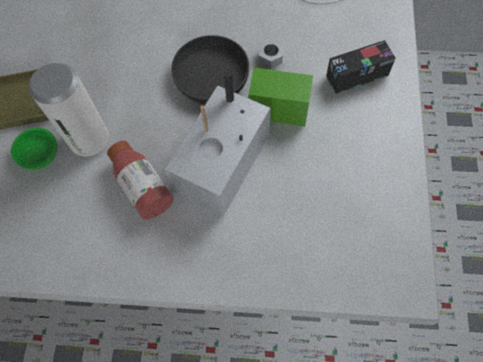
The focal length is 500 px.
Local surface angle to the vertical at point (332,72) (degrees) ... 1 deg
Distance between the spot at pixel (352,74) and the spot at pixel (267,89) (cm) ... 12 centimeters
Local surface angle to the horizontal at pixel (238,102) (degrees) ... 0 deg
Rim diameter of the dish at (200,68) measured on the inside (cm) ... 10 centimeters
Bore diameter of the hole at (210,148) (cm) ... 3 centimeters
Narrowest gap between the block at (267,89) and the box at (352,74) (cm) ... 4 centimeters
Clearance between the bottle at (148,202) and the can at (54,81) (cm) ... 2 centimeters
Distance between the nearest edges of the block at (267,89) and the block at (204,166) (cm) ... 1 centimeter
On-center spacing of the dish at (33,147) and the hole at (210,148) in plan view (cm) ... 23 centimeters
